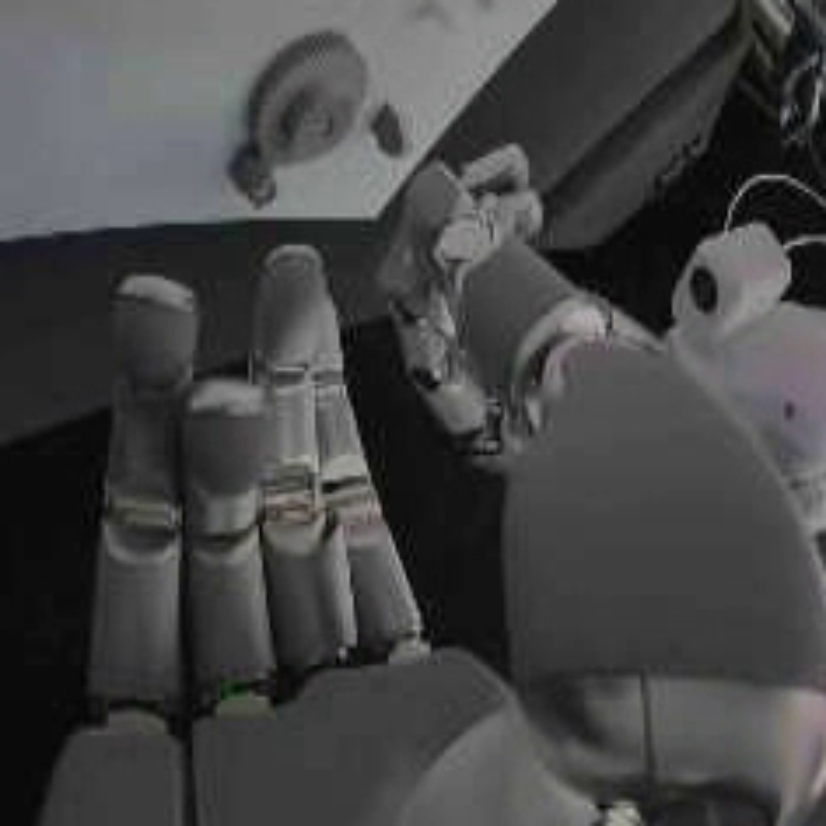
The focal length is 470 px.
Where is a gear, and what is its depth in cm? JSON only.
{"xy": [306, 92], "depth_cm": 18.7}
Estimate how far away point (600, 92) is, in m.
0.477
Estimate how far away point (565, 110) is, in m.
0.460
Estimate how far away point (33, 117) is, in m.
0.114
